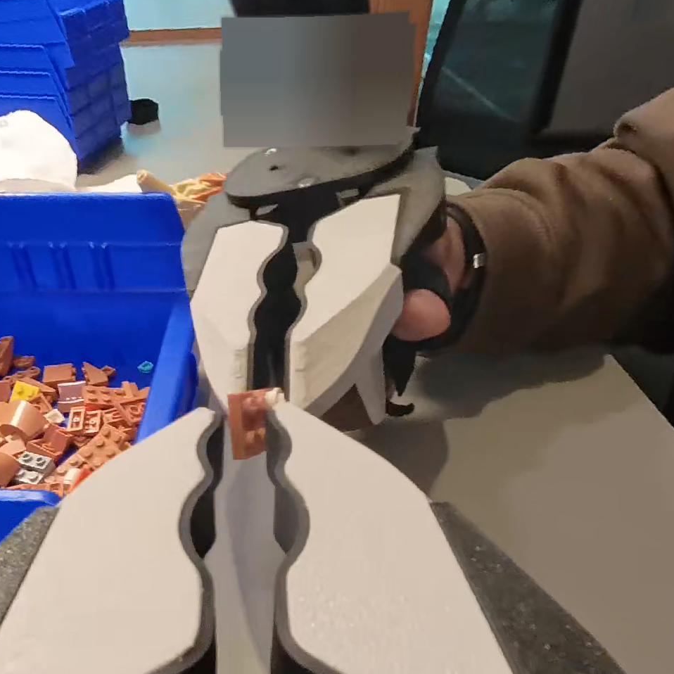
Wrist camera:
**The spot at pixel [407, 264] to the spot at pixel [196, 269], how far?
[1] 113 mm
[2] 71 mm
[3] 44 mm**
[2]

**The spot at pixel [461, 164]: less than 3000 mm from camera?
[1] Yes
[2] No**
[1]

**i need the depth for the spot at pixel [152, 335]
[1] 527 mm
[2] 221 mm
[3] 814 mm
[4] 341 mm**
[4]

**quick q: the spot at pixel [193, 161] farther from cam than the spot at pixel [407, 264]?
[1] No
[2] Yes**
[2]

**Can you estimate how far the spot at pixel [193, 161] is from the spot at pixel [152, 335]?
[1] 603 mm
[2] 346 mm**
[1]

**Which is nearer to us in this shot, the spot at pixel [363, 536] or the spot at pixel [622, 530]?
[1] the spot at pixel [622, 530]
[2] the spot at pixel [363, 536]**
[2]

